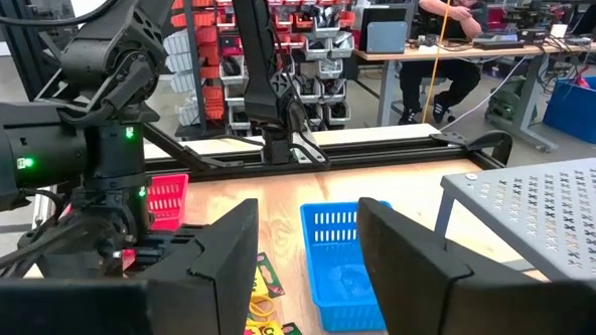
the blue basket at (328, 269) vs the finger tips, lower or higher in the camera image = Lower.
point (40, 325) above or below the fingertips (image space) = Below.
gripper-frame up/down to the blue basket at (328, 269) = Down by 0.21 m.
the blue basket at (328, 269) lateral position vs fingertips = Right by 0.05 m.
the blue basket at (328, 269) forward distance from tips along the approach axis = 0.22 m.
